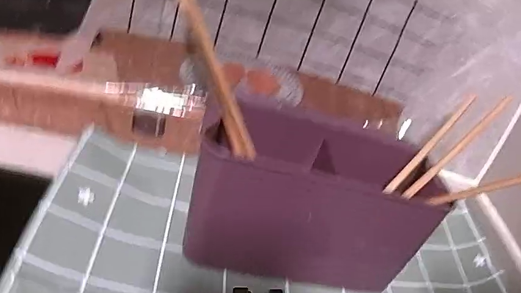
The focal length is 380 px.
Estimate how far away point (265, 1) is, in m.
0.29
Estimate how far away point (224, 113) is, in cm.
25.1
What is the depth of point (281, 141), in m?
0.29
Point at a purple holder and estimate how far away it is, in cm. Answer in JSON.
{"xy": [305, 210], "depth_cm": 24.3}
